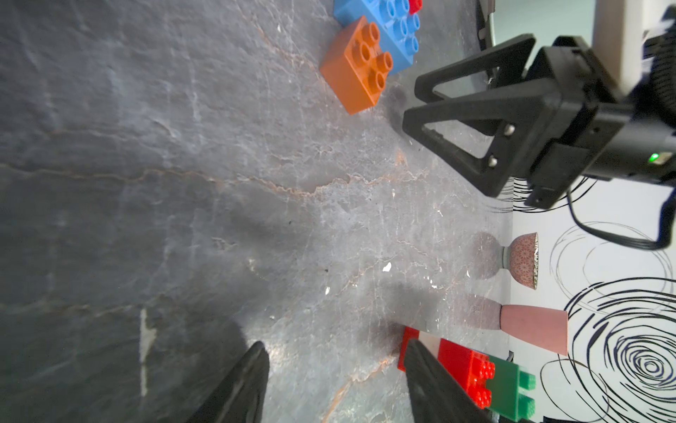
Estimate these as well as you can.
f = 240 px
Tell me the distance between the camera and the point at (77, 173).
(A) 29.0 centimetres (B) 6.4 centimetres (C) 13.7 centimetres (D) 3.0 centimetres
(B)
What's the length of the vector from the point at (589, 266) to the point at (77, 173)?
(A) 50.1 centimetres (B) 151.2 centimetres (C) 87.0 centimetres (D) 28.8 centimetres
(C)
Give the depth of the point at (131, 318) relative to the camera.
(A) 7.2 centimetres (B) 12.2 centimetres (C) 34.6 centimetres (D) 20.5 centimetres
(A)
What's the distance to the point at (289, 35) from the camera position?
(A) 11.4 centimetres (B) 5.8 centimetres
(A)
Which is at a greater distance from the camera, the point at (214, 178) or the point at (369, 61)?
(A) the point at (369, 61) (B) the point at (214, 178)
(A)
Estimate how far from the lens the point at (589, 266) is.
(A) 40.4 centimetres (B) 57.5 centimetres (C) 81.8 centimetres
(B)
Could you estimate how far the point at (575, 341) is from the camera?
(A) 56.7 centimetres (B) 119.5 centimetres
(A)
